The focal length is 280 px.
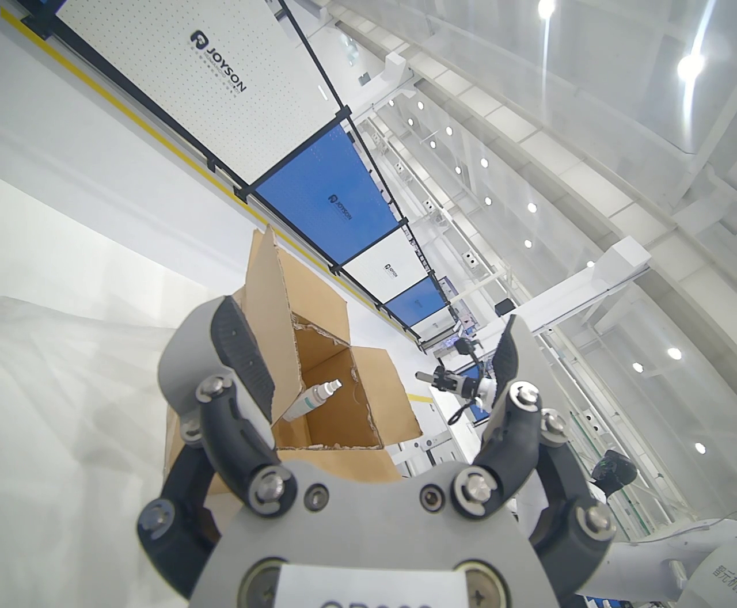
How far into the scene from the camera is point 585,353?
6331 millimetres

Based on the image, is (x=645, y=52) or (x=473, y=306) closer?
(x=645, y=52)

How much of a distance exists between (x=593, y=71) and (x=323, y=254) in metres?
4.687

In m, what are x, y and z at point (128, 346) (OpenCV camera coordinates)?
(-0.345, 0.058, 0.367)

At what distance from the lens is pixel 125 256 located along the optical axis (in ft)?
1.408

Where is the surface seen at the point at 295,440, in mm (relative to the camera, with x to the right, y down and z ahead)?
(-160, 271, 543)

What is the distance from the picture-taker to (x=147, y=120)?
5.652 ft

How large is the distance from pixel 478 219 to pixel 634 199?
3398 millimetres

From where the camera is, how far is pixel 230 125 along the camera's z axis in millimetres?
1959

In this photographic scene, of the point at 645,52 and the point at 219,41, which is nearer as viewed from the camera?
the point at 219,41

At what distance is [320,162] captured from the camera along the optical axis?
2450mm

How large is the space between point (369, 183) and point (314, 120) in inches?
32.46

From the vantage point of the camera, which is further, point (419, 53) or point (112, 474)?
point (419, 53)

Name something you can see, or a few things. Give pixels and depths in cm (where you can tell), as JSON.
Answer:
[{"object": "bottle", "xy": [310, 398]}, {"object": "box", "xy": [337, 423], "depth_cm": 54.1}]

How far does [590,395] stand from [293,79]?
7935 mm

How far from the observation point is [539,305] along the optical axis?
4989 mm

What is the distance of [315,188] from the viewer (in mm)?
2641

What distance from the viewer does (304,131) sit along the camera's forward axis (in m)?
2.183
